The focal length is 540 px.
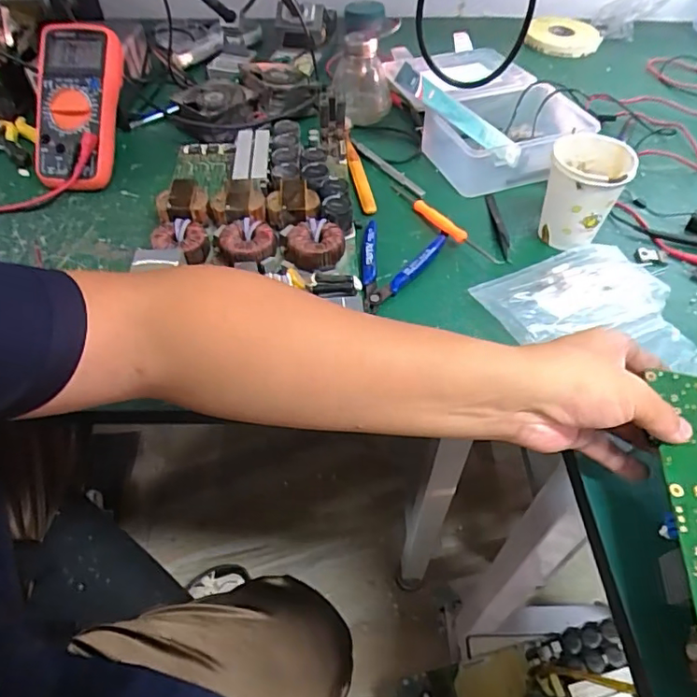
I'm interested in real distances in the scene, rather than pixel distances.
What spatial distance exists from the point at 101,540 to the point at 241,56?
69.5cm

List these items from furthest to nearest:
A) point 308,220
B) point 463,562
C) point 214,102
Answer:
point 463,562
point 214,102
point 308,220

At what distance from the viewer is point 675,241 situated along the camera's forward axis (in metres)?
0.547

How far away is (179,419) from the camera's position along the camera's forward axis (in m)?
0.415

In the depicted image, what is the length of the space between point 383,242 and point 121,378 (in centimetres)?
32.5

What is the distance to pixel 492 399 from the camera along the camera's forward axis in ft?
1.025

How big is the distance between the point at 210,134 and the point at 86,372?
43.0cm

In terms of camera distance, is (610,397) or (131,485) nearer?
(610,397)

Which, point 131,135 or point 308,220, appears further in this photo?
point 131,135

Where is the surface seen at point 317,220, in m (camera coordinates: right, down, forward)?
(-0.029, -0.121, 0.510)

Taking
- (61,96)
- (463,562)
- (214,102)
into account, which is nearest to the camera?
(61,96)

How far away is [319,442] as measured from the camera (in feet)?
4.179

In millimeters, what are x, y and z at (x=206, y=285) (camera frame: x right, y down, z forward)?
(-85, -38, 325)

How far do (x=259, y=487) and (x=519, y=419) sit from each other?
0.935 meters

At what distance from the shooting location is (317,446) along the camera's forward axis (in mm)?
1264

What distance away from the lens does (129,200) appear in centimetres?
58.0

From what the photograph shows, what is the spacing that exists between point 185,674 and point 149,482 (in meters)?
0.724

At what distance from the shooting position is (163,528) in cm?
110.8

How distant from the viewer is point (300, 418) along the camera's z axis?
0.335 m

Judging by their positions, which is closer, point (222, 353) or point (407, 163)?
point (222, 353)

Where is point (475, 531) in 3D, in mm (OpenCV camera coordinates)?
(269, 388, 1149)

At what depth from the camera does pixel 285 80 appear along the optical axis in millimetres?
663

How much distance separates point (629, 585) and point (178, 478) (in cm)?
100.1
